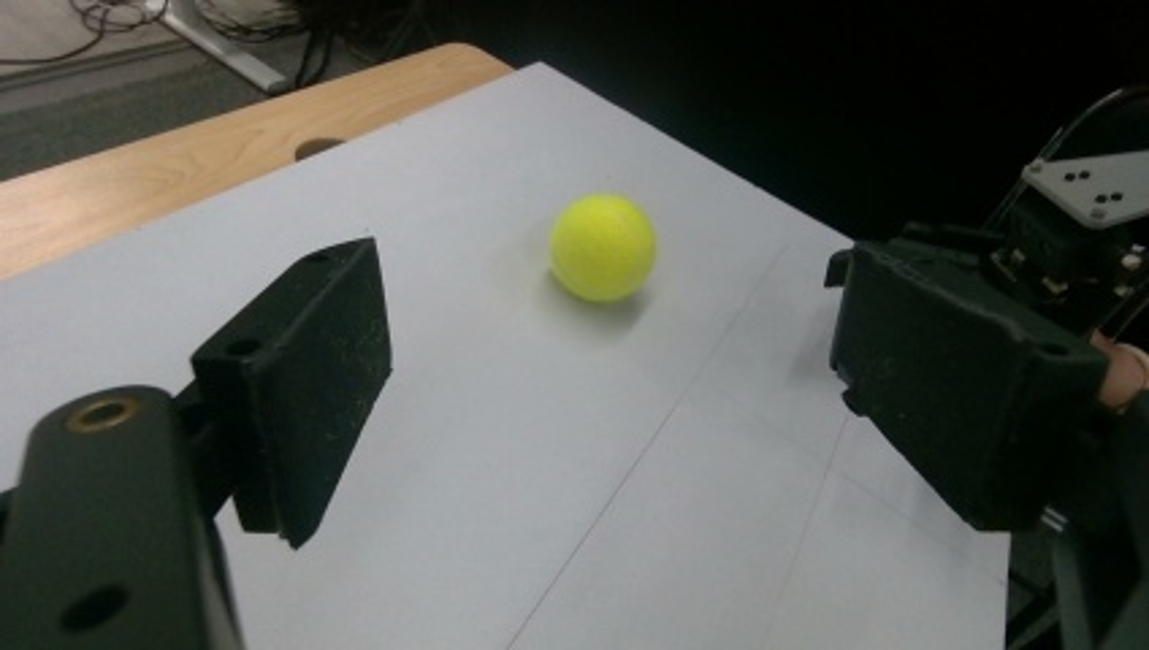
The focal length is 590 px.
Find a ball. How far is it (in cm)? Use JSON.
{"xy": [605, 247], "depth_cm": 34.1}
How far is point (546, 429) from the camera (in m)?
0.31
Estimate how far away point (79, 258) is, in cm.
30.9
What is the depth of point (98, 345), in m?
0.28
